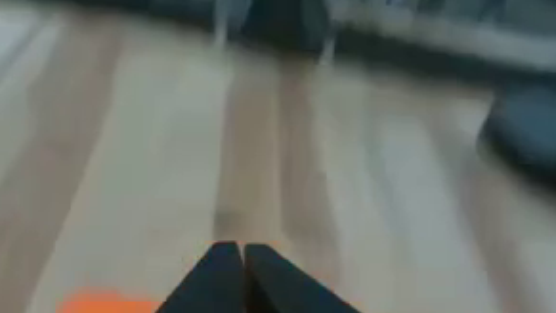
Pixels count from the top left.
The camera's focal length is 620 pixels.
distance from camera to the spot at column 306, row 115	20.8 in.
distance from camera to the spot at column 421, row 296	14.9 in.
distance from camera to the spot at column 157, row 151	16.9 in.
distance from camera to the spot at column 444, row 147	21.2 in.
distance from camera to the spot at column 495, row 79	26.2 in.
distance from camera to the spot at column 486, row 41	28.0 in.
